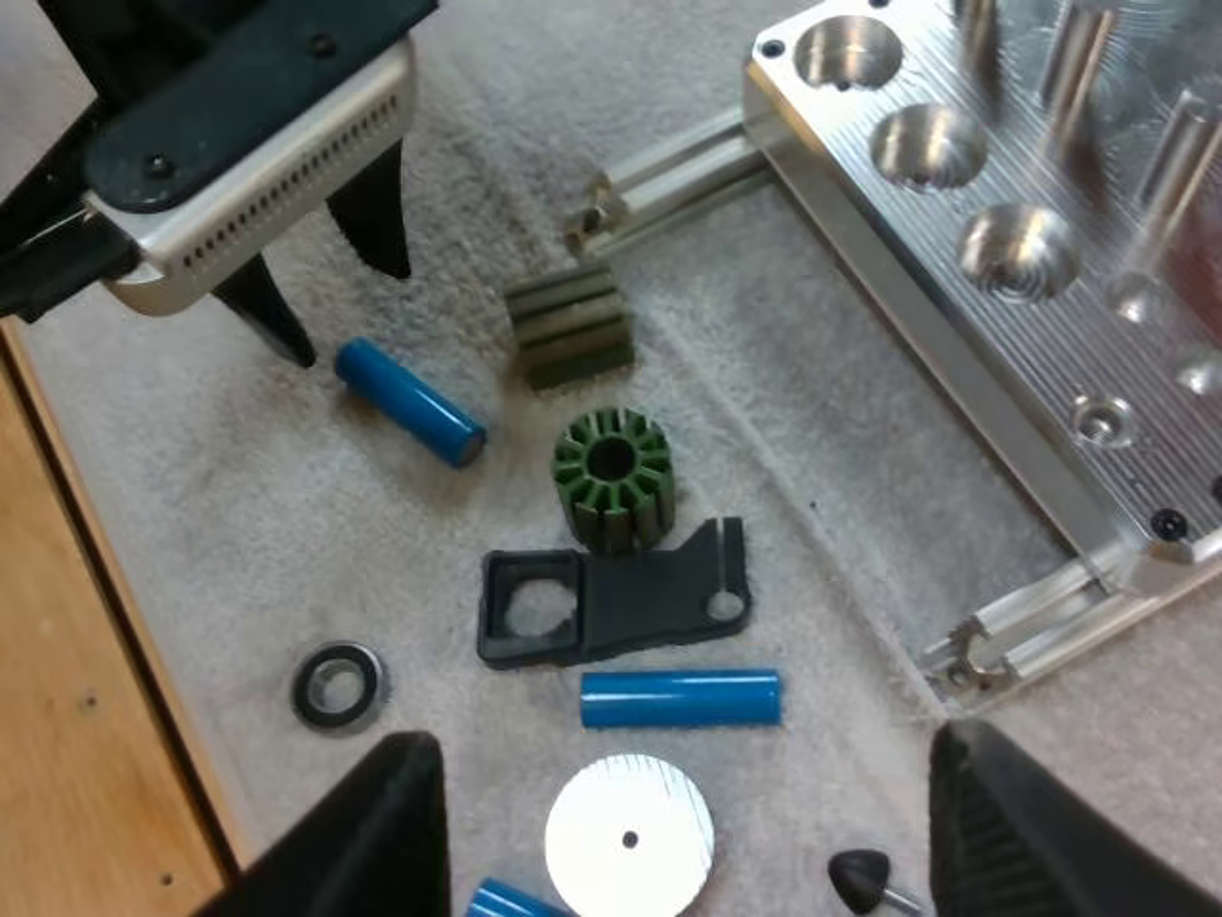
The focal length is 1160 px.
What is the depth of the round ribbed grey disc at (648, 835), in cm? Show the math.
Physical span ~ 4.9 cm
Edge pixels: (547, 835), (713, 835)
Span in the image = 713 - 547 = 166 px
Depth = focal length * physical span / span in the image = 1160 * 4.9 / 166 = 34.2 cm
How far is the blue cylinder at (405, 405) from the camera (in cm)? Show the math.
Physical span ~ 1.7 cm
Edge pixels: (395, 419), (425, 382)
Span in the image = sqrt((425 - 395)**2 + (419 - 382)**2) = 48 px
Depth = focal length * physical span / span in the image = 1160 * 1.7 / 48 = 41.1 cm
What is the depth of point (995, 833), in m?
0.095
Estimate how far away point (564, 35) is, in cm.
51.4
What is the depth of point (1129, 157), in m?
0.399
